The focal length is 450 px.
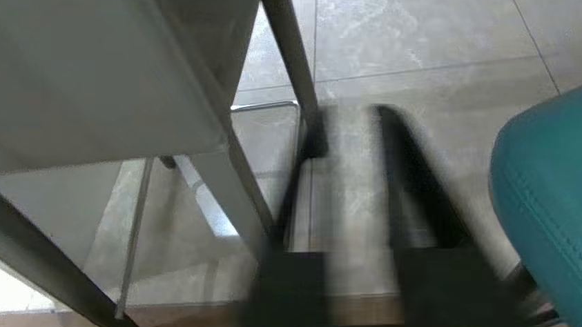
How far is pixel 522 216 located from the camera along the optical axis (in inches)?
10.37

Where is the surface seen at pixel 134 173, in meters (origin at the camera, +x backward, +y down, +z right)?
(-1.174, 0.024, -0.400)

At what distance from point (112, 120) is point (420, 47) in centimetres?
103.1

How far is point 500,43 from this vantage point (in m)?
1.175

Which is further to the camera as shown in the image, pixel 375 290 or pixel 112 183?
pixel 112 183

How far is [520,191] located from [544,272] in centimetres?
4.8

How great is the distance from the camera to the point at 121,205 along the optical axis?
111.7cm

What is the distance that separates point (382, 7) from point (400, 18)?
0.087 m

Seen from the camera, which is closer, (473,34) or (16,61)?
(16,61)

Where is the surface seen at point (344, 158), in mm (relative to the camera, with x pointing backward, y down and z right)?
(-1067, -13, 129)

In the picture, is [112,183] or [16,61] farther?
[112,183]

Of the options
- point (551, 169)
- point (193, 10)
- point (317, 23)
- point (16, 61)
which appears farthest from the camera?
point (317, 23)

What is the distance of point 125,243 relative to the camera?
3.435 ft

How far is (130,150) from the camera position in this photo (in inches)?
16.53

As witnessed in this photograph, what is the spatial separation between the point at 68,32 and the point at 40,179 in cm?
71.2

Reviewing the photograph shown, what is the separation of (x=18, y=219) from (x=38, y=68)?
0.344 metres

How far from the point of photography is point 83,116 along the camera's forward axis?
38.2 centimetres

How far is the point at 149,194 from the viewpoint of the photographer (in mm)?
1115

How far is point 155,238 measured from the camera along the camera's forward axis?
1.036m

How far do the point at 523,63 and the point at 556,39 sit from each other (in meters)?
0.131

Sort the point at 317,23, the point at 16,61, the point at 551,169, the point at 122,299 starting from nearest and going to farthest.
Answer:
the point at 551,169 < the point at 16,61 < the point at 122,299 < the point at 317,23

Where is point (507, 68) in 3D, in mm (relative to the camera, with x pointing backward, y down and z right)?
(-1114, -247, 566)

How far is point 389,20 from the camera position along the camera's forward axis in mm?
1336
